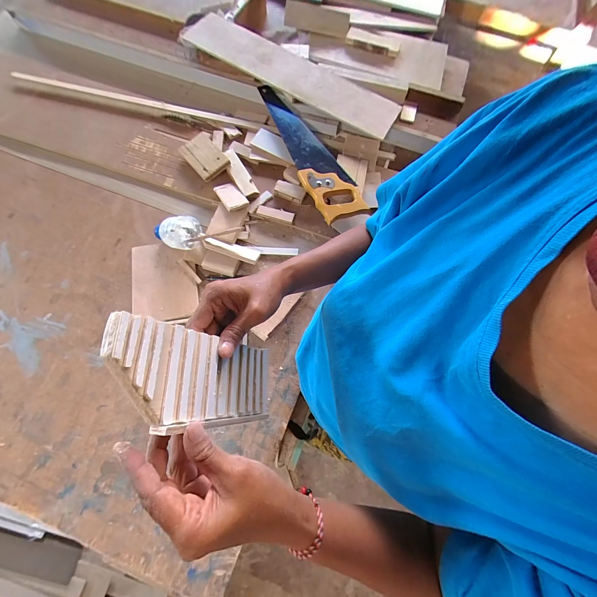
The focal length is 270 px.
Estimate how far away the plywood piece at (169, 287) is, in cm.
55.1
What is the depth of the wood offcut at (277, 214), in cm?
60.0
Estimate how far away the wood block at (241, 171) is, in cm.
61.7
